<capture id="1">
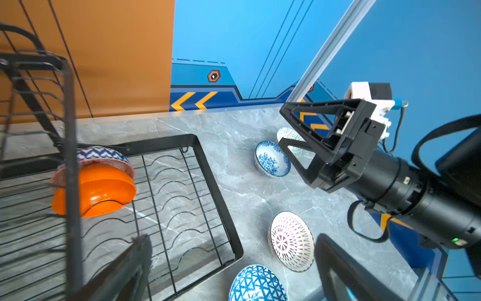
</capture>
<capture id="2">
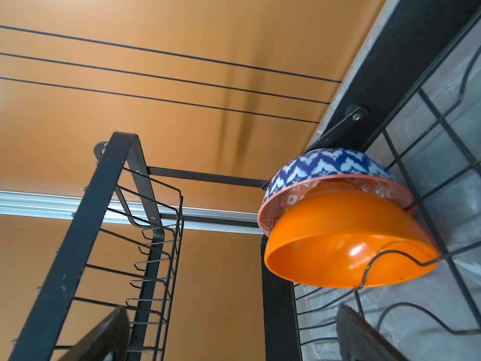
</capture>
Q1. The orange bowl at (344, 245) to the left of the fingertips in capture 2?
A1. No

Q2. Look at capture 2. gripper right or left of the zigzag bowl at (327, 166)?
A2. left

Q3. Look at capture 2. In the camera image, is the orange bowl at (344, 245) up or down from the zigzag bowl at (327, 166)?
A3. down

